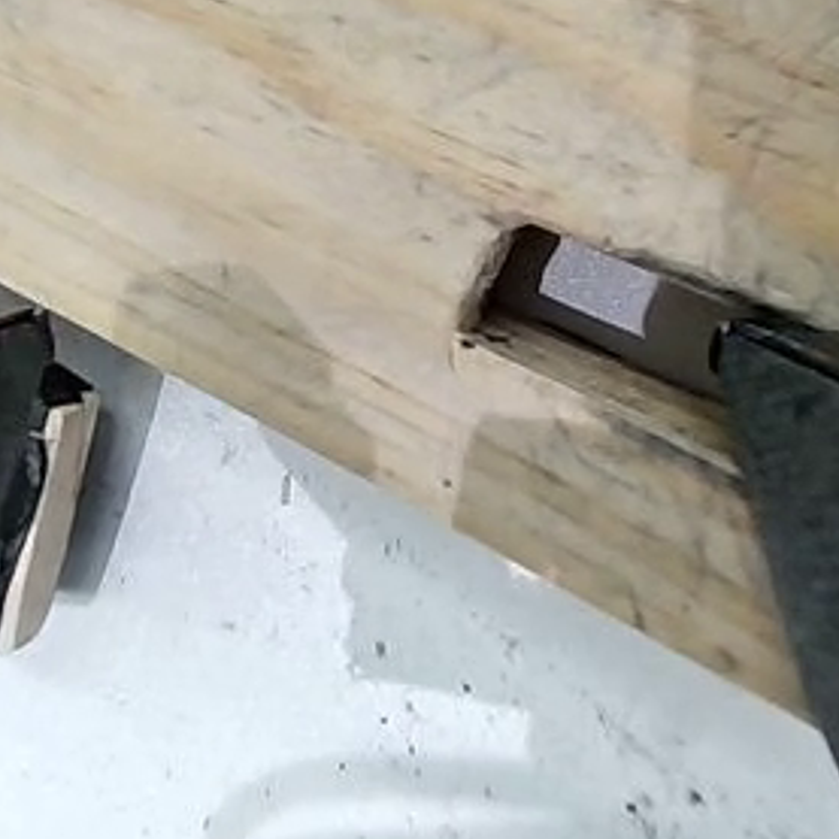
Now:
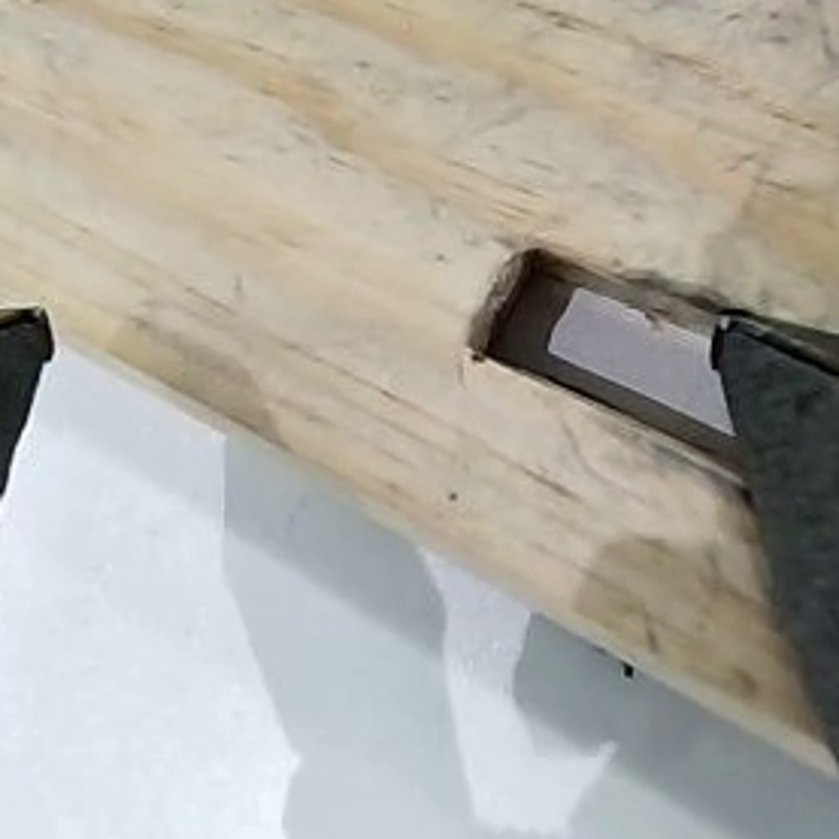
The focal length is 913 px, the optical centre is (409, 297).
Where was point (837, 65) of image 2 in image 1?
moved
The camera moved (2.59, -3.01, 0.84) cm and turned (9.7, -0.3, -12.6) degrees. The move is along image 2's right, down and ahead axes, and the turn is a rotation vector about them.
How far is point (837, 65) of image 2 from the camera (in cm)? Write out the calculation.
In image 1: it moved, so can't triangulate
Depth ≈ 10.4 cm
